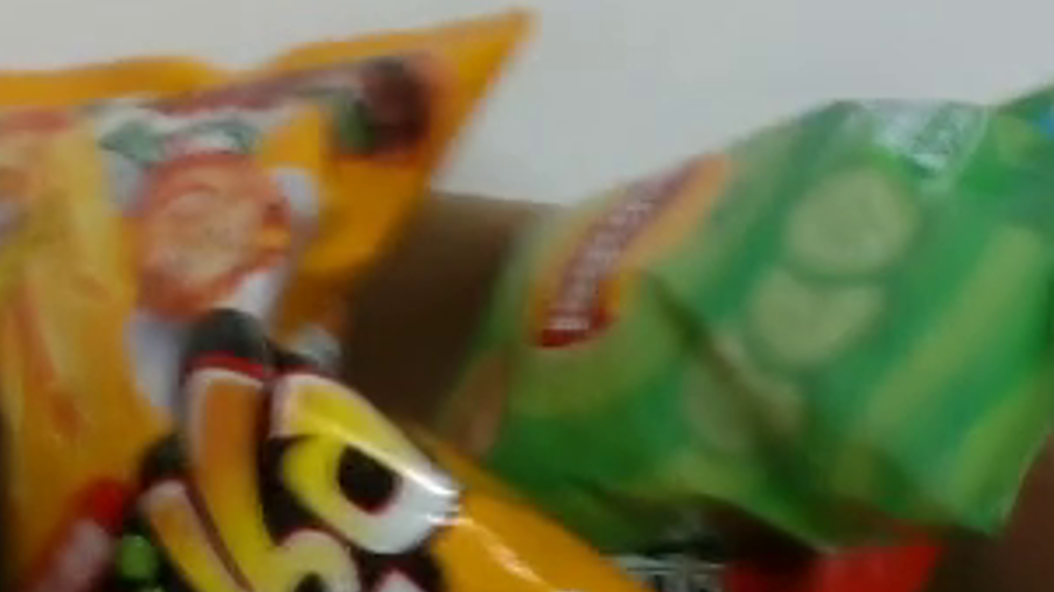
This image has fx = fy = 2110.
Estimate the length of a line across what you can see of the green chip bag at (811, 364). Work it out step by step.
Physical size: about 9.8 cm
Opposite edges: (774, 127), (840, 542)
Size in pixels = sqrt((840 - 774)^2 + (542 - 127)^2) = 420 px
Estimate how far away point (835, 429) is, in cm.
42.6
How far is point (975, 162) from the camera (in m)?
0.457
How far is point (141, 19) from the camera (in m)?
0.588
